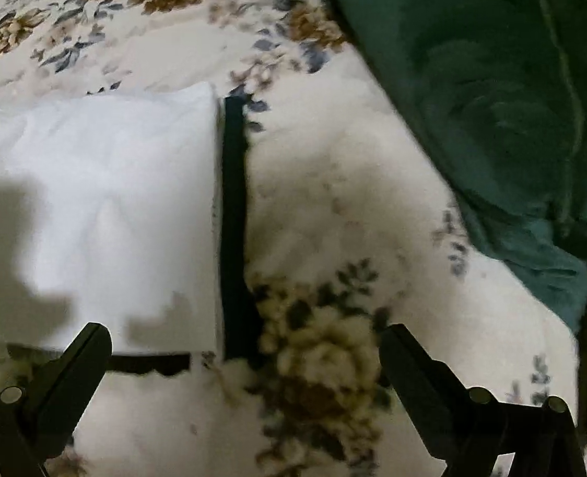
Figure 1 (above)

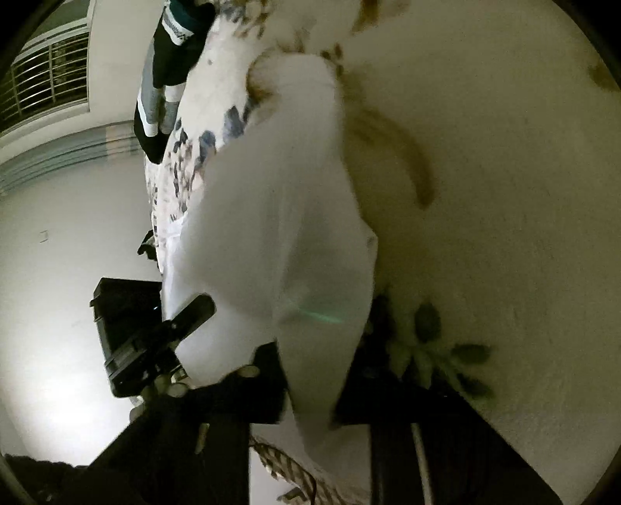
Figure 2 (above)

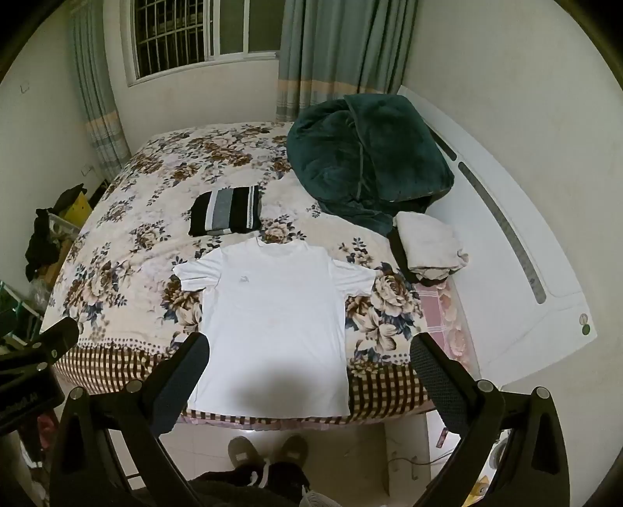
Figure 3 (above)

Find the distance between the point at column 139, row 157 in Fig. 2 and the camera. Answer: About 161.2 centimeters.
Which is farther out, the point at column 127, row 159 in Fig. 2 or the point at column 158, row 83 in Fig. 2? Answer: I think the point at column 127, row 159 in Fig. 2.
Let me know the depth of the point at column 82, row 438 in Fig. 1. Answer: Roughly 17.0 centimeters from the viewpoint.
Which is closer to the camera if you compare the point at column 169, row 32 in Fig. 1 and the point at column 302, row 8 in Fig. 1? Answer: The point at column 169, row 32 in Fig. 1, it seems.
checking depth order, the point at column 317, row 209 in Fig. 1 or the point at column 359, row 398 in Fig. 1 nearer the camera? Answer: Pretty sure it's the point at column 359, row 398 in Fig. 1.
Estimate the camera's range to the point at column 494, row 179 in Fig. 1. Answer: It's about 27.3 centimeters away.
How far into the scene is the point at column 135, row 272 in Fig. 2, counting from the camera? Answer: 161.7 centimeters or so.
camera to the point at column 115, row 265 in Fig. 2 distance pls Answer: 150.2 centimeters.
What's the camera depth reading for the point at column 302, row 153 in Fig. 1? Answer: Maybe 29.5 centimeters.
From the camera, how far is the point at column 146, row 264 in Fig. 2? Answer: I'd estimate 168.7 centimeters.
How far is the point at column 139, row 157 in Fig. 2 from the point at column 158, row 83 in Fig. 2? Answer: 208.0 centimeters or so.
